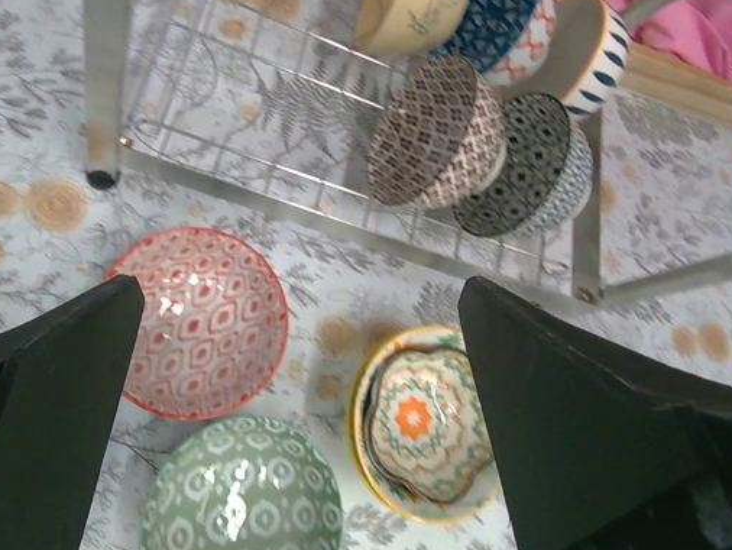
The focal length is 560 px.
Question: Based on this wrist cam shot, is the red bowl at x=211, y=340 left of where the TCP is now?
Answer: yes

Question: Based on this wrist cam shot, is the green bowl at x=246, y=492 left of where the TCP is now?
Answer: yes

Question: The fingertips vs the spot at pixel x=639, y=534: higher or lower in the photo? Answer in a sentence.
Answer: The fingertips are higher in the photo.

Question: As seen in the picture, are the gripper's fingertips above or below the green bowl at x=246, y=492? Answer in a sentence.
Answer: The gripper's fingertips appear above the green bowl at x=246, y=492 in the picture.

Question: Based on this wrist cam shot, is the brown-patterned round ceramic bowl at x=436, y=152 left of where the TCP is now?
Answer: no

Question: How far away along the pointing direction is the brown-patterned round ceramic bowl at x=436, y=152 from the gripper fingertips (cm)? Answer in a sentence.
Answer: Measured along the approach axis, the fingertips are short of the brown-patterned round ceramic bowl at x=436, y=152 by 19.3 centimeters.

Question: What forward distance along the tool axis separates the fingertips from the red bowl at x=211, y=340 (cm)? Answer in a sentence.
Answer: The forward distance from the fingertips along the gripper's pointing direction to the red bowl at x=211, y=340 is 10.5 centimeters.

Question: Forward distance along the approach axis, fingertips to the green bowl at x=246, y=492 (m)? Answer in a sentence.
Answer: In the gripper's forward direction, the gap from the tips to the green bowl at x=246, y=492 measures 0.010 meters.

